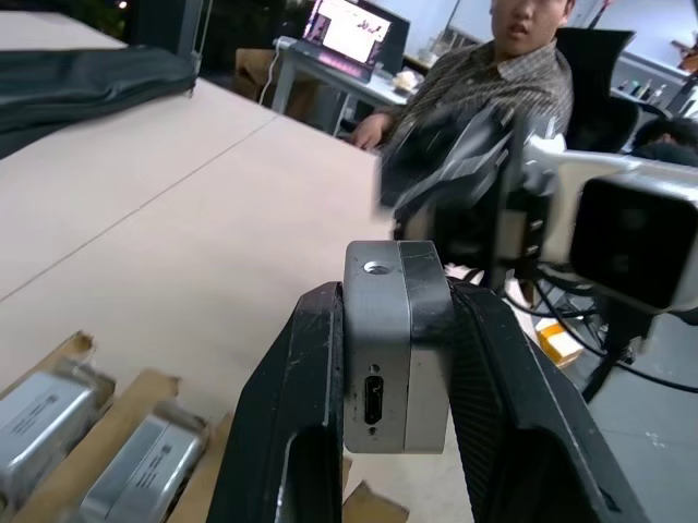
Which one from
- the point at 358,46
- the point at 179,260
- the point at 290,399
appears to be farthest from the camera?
the point at 358,46

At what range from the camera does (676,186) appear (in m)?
0.139

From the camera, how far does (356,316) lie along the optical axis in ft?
0.270

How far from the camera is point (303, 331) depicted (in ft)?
0.243

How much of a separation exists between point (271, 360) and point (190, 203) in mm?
353

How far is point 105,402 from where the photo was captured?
0.564ft

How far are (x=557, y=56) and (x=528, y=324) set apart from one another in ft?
2.623

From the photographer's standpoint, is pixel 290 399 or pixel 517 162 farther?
pixel 517 162

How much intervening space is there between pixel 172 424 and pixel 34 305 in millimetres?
137

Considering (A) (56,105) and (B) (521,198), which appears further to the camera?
(A) (56,105)

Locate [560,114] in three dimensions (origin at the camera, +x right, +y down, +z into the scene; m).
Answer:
(0.452, -0.315, 0.925)

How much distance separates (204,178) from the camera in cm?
43.6

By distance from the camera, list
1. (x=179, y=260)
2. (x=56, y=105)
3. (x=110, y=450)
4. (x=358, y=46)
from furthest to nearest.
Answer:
1. (x=358, y=46)
2. (x=56, y=105)
3. (x=179, y=260)
4. (x=110, y=450)

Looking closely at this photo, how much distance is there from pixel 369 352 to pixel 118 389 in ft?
0.614

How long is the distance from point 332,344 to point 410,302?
0.072 feet

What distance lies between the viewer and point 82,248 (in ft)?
0.954

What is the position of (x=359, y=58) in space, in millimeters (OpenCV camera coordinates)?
(30, -766, 1618)

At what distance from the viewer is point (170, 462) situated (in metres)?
0.153

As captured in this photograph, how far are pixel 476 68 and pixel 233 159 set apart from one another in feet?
2.532

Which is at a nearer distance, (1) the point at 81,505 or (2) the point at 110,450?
(1) the point at 81,505

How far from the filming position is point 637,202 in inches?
5.49

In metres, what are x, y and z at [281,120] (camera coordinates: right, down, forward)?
(-0.112, -0.226, 0.692)

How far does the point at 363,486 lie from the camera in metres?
0.172
